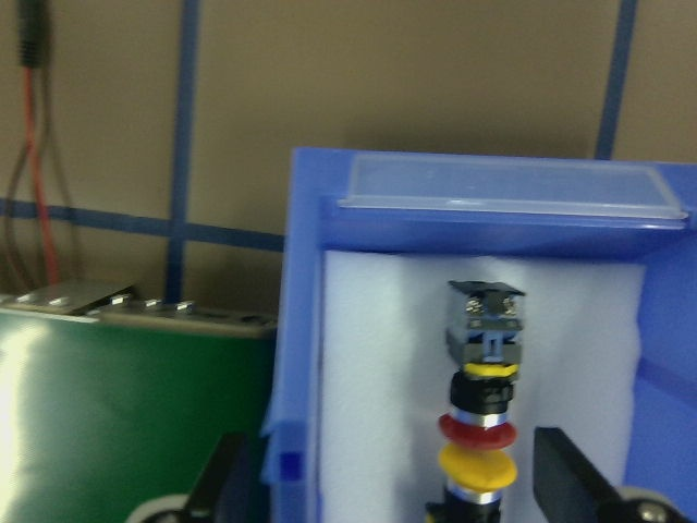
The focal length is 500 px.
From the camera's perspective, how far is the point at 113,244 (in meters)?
0.306

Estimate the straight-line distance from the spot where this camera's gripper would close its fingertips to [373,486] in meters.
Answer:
0.154

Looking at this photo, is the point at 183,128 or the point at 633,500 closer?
the point at 633,500

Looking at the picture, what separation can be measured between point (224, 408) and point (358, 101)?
188 mm

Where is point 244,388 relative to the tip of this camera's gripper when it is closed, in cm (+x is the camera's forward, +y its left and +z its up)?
(9.1, 6.6, -0.5)

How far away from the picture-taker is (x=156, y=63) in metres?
0.294

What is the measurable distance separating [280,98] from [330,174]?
0.084 m

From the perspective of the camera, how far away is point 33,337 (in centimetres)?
24.2

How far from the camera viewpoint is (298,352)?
19.2 cm

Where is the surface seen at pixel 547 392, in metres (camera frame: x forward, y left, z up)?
(0.293, -0.112, -0.078)

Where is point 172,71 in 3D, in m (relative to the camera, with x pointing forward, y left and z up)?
(0.295, 0.107, 0.110)

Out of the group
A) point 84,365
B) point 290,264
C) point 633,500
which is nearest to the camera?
point 633,500

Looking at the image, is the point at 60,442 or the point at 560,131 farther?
the point at 560,131

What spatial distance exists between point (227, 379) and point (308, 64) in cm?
18.5

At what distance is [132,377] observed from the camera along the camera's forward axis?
0.810 ft

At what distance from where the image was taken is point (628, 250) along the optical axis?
0.901 feet

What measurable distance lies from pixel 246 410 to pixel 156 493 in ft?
0.208

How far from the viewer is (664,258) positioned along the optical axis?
0.892 feet

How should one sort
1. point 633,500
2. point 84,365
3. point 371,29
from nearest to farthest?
point 633,500 → point 84,365 → point 371,29

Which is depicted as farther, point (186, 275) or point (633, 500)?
point (186, 275)

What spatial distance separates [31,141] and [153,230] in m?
0.089

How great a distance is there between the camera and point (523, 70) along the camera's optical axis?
11.88 inches

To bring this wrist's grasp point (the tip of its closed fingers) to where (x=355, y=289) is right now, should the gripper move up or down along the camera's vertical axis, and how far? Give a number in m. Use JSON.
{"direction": "up", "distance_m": 0.043}

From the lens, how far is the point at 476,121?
1.004ft

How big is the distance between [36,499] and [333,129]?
9.97 inches

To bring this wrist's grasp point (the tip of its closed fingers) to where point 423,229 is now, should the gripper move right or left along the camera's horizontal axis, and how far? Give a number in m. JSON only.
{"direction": "right", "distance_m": 0.023}

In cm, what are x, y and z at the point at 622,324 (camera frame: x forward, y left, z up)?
(29.1, -15.5, -3.8)
